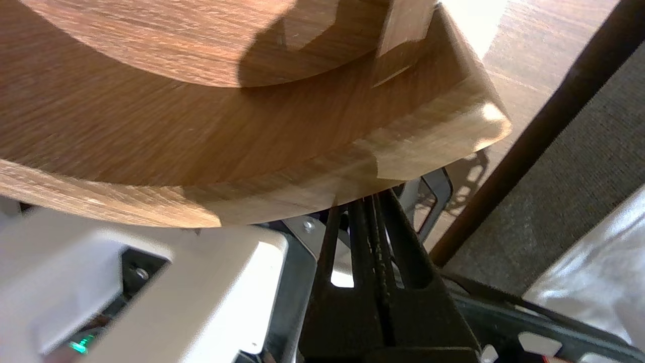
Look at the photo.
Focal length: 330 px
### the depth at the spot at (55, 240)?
Somewhere near 0.214 m.

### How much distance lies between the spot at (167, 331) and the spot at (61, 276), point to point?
Somewhere around 0.091 m.

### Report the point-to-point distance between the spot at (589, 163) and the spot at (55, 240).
I get 0.644 m.

